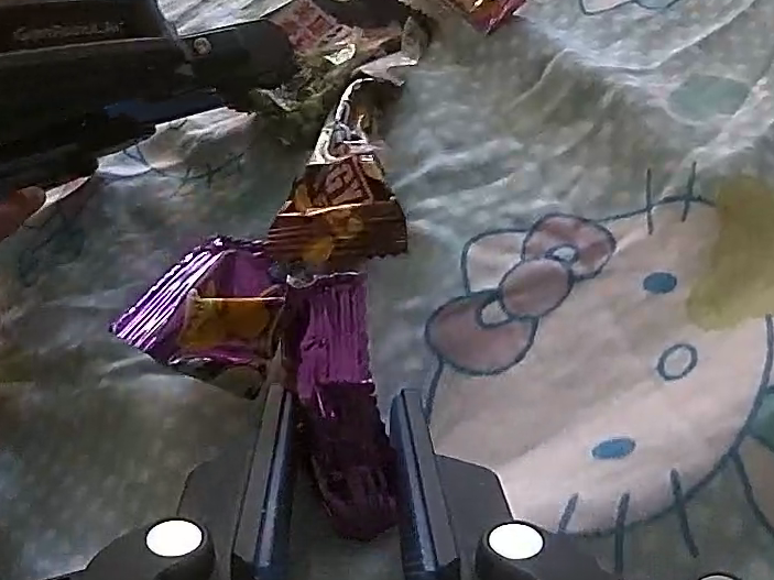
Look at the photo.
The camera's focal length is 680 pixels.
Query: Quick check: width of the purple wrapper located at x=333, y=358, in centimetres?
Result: Approximately 1.2 cm
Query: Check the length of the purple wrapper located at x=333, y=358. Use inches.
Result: Approximately 1.9 in
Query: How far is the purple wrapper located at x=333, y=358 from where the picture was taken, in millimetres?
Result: Approximately 112 mm
